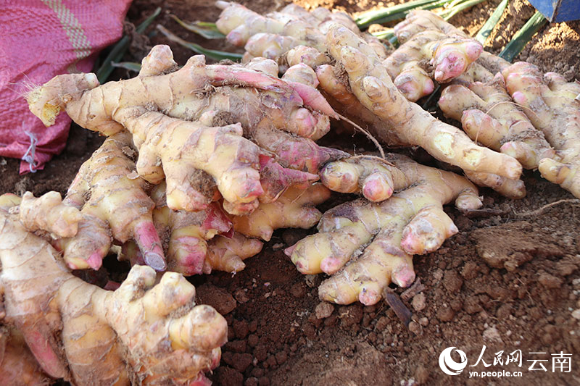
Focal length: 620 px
(1) Do you know how wide the ginger root at [186, 122] is, in centimeters? Reply in plain English.
Solution: I'd say 10.0 centimetres.
(2) Who's farther from the camera here, the green leaf at [199, 48] or the ginger root at [186, 122]? Reply in plain English.
Solution: The green leaf is further.
(3) What is the distance between the camera and the ginger finger at [412, 115], in centimeters? Reply in plain English.
Solution: Estimated at 44.5 centimetres.
